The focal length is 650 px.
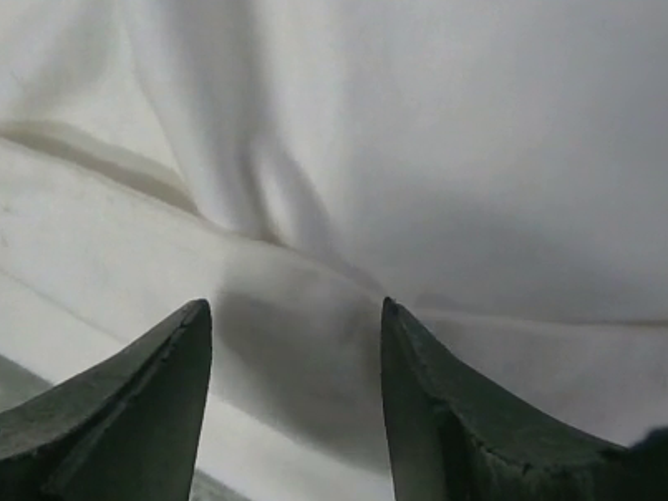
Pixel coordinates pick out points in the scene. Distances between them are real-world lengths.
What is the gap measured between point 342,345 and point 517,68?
0.253ft

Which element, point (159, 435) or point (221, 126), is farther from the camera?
point (221, 126)

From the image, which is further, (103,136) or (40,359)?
(40,359)

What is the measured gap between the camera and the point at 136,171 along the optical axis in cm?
16.6

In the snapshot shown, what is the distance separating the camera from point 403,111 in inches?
5.31

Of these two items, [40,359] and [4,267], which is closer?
[4,267]

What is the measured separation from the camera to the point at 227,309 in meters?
0.17

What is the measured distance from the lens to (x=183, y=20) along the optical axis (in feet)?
0.44

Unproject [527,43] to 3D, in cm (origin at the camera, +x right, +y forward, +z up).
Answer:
(3.6, 12.1, 3.9)

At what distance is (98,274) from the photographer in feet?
0.59

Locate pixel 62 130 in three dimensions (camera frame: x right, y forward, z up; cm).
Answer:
(-7.1, 16.8, 3.2)

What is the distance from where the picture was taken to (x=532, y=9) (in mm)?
118

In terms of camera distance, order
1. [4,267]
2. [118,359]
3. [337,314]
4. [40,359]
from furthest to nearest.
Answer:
1. [40,359]
2. [4,267]
3. [337,314]
4. [118,359]

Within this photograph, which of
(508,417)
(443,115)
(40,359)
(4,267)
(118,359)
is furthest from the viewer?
(40,359)

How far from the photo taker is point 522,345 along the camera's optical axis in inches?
5.88

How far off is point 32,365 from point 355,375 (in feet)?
0.38

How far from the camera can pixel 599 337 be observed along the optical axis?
0.14 metres

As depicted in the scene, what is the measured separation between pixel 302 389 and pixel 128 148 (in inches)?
3.03

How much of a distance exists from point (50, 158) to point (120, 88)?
2.8 centimetres

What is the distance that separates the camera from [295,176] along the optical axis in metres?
0.15

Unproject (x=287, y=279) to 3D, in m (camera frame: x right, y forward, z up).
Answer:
(-0.011, 0.159, -0.007)

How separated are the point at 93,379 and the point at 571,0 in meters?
0.10
